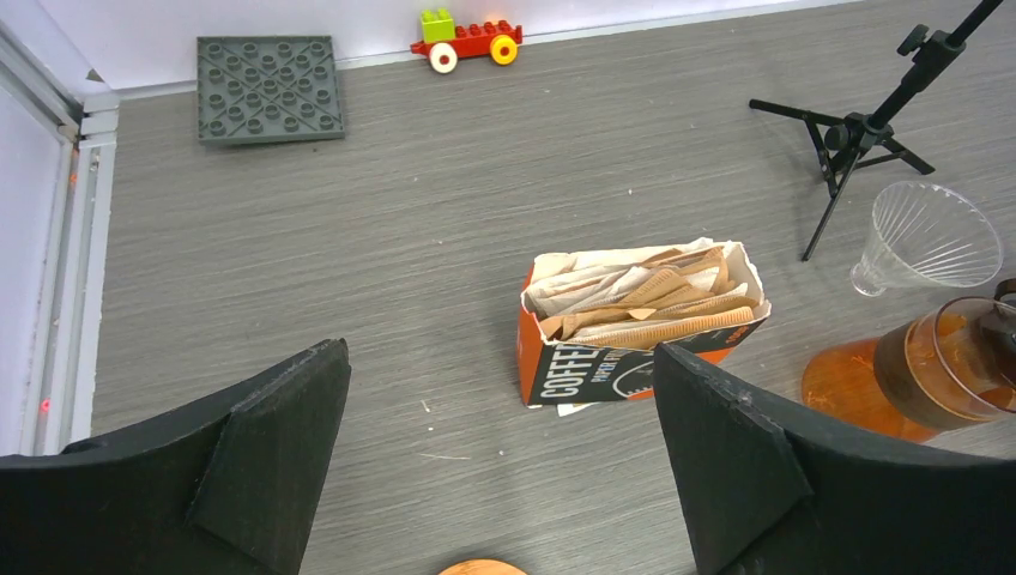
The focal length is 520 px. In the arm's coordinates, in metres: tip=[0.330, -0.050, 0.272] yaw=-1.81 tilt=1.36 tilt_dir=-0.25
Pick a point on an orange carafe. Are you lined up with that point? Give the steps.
Orange carafe: at (915, 382)
Where the gripper would land if lowered straight down: (491, 481)
Error right in the image ≈ 0.258 m
Error up in the image ≈ 0.042 m
Image right, in the arm's axes = (cos(yaw), sin(yaw)) = (cos(-1.81), sin(-1.81)) = (-0.237, -0.972)
Image up, in the arm's axes = (-sin(yaw), cos(yaw)) = (0.972, -0.237)
Move = error right × image right + error up × image up = 0.258 × (-0.237, -0.972) + 0.042 × (0.972, -0.237) = (-0.020, -0.261) m
Goal = tip + move = (0.330, -0.050) + (-0.020, -0.261) = (0.310, -0.311) m
Length of the move = √((-0.020)² + (-0.261)²) = 0.262 m
Lined up (within 0.02 m)? 0.262 ≥ 0.02, so no
